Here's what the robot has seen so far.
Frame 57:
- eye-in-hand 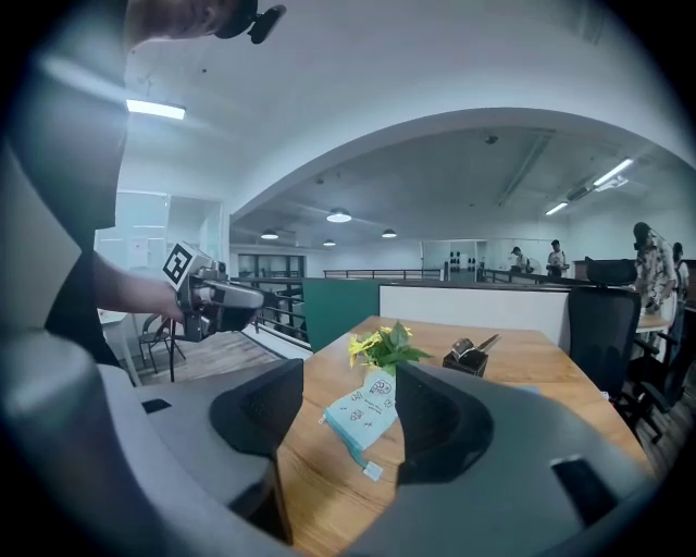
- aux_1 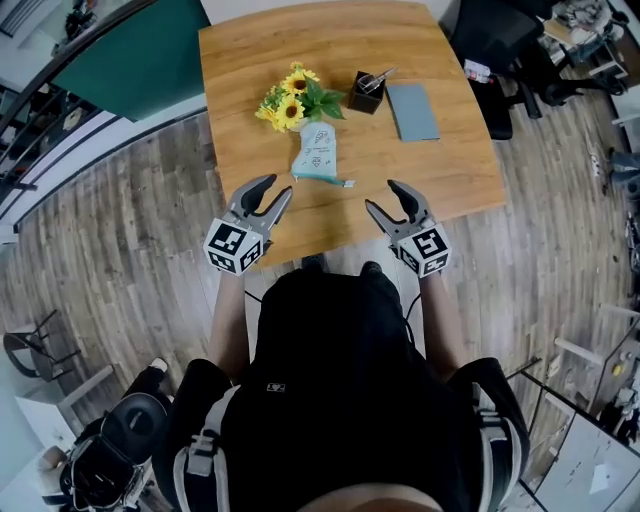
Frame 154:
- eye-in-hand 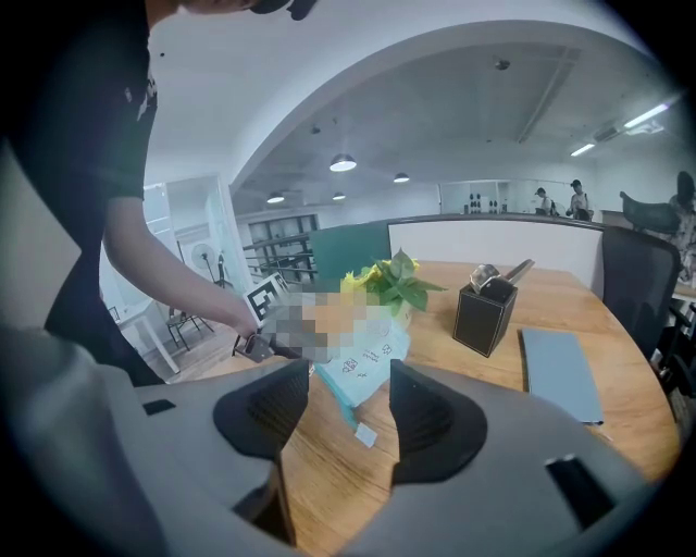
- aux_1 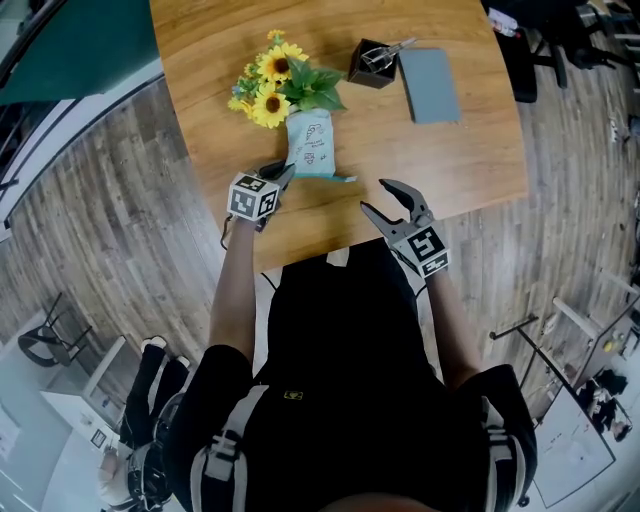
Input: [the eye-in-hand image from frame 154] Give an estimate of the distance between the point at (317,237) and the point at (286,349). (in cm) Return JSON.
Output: {"estimate_cm": 110}
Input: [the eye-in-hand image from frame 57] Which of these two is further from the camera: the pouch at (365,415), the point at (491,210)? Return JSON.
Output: {"estimate": "point at (491,210)"}
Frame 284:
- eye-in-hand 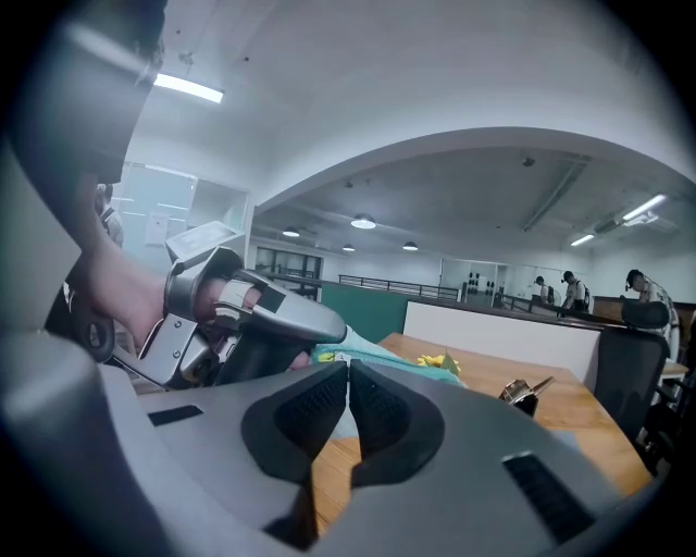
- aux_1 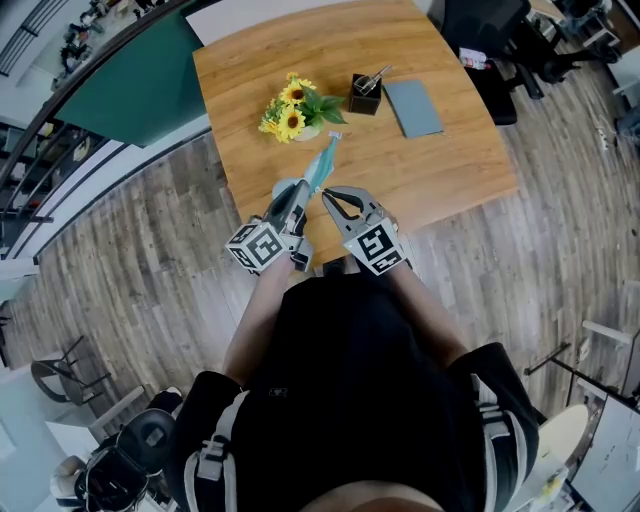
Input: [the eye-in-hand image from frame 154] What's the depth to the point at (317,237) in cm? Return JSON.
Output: {"estimate_cm": 128}
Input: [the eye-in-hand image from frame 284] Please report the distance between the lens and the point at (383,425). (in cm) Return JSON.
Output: {"estimate_cm": 7}
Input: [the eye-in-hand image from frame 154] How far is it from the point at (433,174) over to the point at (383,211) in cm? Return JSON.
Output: {"estimate_cm": 204}
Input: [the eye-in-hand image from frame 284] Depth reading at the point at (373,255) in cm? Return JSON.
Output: {"estimate_cm": 570}
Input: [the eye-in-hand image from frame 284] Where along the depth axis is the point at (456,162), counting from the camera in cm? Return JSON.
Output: {"estimate_cm": 215}
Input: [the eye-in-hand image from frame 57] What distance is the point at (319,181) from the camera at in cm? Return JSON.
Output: {"estimate_cm": 320}
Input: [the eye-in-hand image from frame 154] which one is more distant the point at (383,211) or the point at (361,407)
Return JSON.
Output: {"estimate": "point at (383,211)"}
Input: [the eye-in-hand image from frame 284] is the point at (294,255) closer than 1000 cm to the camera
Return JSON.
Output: {"estimate": true}
